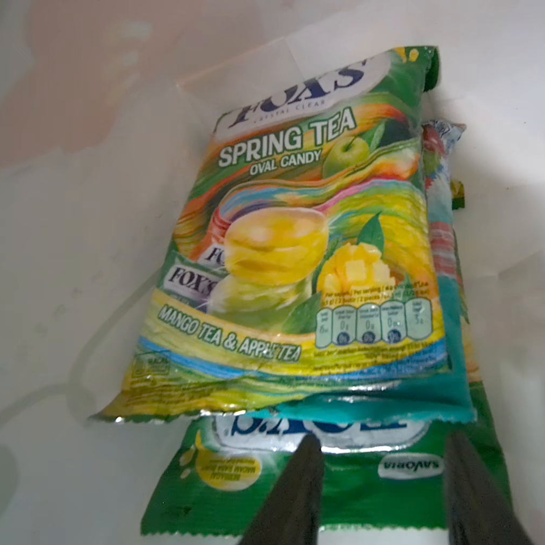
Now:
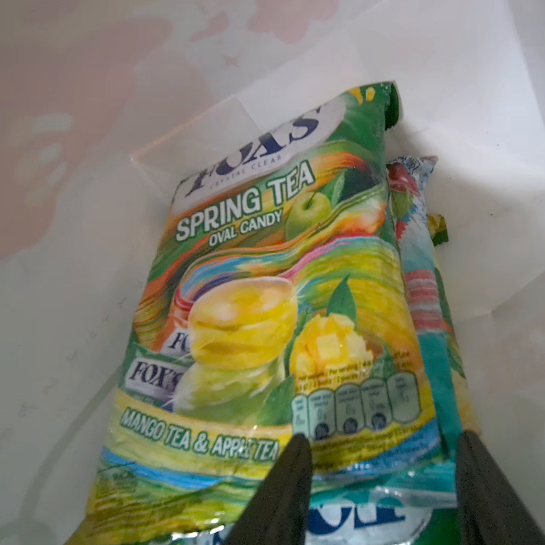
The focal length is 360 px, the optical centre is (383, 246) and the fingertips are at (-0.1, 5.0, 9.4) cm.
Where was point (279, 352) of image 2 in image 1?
[307, 274]
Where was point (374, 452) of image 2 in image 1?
[388, 359]
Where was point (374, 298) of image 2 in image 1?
[401, 234]
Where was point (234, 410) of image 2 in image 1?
[261, 319]
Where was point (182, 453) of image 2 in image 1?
[213, 347]
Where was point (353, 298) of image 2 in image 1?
[383, 231]
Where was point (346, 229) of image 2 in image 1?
[382, 172]
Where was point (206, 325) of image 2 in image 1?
[241, 244]
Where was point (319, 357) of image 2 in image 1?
[346, 278]
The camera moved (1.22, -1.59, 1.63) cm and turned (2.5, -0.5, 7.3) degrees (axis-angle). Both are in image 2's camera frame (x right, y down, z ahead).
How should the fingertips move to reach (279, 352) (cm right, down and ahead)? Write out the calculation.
In image 1: (307, 274)
Lens distortion: small, but non-square pixels can throw off triangulation
Depth ≈ 12.9 cm
Right of the camera ≈ -3.7 cm
Down from the camera ≈ 3.5 cm
From the fingertips = (right, down, depth) - fingertips = (-3.7, 3.5, 12.9) - (-0.1, 5.0, 9.4) = (-3.6, -1.5, 3.5) cm
Would the fingertips close on that exact spot? no
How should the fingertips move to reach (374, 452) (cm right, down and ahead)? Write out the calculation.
In image 1: (388, 359)
Lens distortion: small
Corrected for the turn = (388, 359) rotated by (-2.5, 0.5, -7.3) degrees = (407, 375)
Shift in y = 375 - 452 = -77 px
Pixels from centre = 375 - 246 = 129 px
Depth = (focal length × move down - pixels from centre × move ahead) / shift = (360 × (-1.59) - 129 × 1.63) / (-77) = (-572.4 - 210.27) / (-77) = -782.67 / (-77) = 10.2 cm
Right of the camera ≈ -0.2 cm
Down from the camera ≈ 5.4 cm
From the fingertips = (right, down, depth) - fingertips = (-0.2, 5.4, 10.2) - (-0.1, 5.0, 9.4) = (-0.1, 0.4, 0.8) cm
Would the fingertips close on that exact spot? maybe
